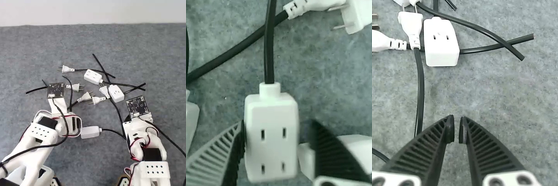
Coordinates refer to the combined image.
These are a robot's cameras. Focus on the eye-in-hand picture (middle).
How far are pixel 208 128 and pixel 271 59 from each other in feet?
0.206

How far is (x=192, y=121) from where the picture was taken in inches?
4.82

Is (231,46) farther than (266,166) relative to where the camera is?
Yes

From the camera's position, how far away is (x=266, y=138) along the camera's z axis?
110mm

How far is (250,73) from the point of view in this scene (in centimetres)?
13.8

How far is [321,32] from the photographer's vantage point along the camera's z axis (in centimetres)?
14.7

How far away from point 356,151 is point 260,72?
77 millimetres

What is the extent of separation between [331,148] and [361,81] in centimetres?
7.6

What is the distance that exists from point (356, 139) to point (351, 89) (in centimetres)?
3.7

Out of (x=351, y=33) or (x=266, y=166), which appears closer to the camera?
(x=266, y=166)

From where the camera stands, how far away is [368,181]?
0.081m

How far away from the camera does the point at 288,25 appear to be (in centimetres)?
14.1

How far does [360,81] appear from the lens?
0.514 ft

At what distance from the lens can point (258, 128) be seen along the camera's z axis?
0.109 meters

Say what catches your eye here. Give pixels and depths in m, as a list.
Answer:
- socket [271, 136]: 0.110 m
- grey mat [349, 80]: 0.155 m

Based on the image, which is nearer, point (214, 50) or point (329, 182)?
point (329, 182)

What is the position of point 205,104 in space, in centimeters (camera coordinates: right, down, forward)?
(-4.8, 0.7, 13.2)

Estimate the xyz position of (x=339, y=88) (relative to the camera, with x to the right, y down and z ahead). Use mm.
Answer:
(44, -3, 153)
